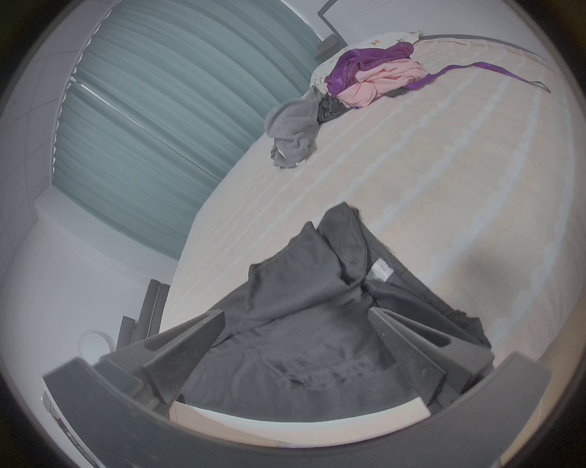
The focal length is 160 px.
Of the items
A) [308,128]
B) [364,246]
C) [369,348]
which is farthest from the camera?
[308,128]

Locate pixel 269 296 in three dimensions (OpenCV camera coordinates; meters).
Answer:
(-0.031, 0.085, 0.206)

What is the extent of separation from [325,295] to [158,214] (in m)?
2.318

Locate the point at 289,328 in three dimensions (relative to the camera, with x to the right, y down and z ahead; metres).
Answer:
(-0.004, 0.107, 0.164)

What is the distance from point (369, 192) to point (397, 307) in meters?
0.145

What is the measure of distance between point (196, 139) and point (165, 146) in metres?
0.337

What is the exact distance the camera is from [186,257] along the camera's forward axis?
828 mm

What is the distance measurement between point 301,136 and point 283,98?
4.196 ft

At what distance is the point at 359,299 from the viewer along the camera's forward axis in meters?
0.128

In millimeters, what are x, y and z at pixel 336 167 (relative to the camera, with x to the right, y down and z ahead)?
(78, -120, 264)

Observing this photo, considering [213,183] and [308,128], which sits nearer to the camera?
[308,128]

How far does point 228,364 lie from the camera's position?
19.7cm

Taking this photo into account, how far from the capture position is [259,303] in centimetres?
21.3

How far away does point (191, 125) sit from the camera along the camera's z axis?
3.675ft

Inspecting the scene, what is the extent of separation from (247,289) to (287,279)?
7.8 centimetres

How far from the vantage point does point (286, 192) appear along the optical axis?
1.118 feet

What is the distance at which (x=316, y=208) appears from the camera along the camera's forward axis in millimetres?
249

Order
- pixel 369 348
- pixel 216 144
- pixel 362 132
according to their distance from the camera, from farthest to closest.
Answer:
pixel 216 144 > pixel 362 132 > pixel 369 348

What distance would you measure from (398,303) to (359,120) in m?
0.362

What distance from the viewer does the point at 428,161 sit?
146 millimetres

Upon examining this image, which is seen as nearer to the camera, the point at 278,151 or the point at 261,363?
the point at 261,363

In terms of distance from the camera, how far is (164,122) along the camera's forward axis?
101.3 centimetres
